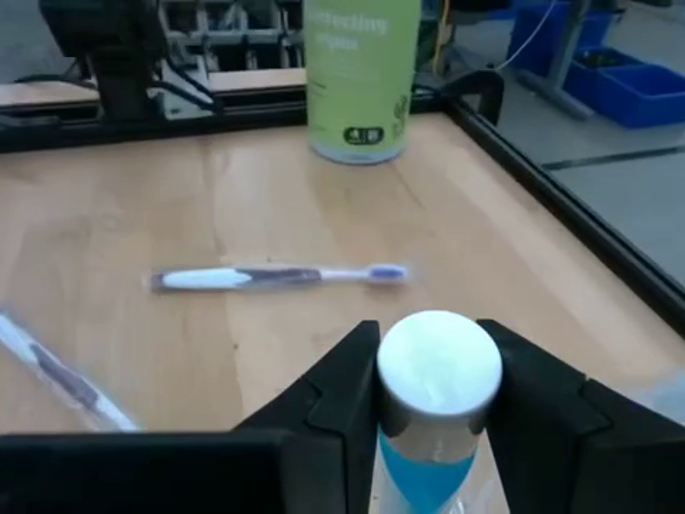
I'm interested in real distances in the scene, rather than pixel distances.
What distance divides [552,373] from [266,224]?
0.341m

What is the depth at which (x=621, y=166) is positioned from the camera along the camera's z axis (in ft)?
7.229

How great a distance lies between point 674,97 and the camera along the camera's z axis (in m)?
2.430

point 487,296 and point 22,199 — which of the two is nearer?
point 487,296

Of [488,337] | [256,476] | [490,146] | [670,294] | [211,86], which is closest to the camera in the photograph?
[256,476]

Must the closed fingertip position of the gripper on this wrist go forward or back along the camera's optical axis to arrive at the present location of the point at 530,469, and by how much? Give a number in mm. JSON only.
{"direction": "back", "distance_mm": 37}

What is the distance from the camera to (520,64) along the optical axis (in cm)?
303.4

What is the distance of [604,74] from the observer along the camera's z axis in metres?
2.553

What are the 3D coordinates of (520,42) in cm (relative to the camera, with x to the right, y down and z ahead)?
(117.6, -142.1, 294.8)

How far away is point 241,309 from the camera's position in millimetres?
324

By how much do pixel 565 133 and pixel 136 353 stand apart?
2664 mm

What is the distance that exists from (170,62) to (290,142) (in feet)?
0.525

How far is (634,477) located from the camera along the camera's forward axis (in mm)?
45

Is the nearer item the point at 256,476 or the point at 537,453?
the point at 256,476

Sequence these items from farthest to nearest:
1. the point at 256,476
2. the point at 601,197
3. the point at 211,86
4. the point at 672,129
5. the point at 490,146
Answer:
the point at 672,129, the point at 601,197, the point at 211,86, the point at 490,146, the point at 256,476

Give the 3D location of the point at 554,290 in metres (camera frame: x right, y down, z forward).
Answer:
(0.163, 0.026, 0.341)

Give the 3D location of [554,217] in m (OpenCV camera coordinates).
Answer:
(0.198, -0.037, 0.415)

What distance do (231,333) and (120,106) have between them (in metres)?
0.309

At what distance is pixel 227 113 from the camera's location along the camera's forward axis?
1.688 ft

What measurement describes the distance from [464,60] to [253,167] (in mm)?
2933

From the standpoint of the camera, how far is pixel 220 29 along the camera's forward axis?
1.831 meters

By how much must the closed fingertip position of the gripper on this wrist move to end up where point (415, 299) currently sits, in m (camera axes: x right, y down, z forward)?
(0.034, 0.012, 0.226)

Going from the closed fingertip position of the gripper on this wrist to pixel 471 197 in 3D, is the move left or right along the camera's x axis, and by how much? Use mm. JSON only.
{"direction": "right", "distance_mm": 105}

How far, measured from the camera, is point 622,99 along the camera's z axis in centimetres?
248.2

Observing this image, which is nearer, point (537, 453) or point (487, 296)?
point (537, 453)

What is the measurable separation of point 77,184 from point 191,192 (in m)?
0.102

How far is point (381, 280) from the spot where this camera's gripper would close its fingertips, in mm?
240
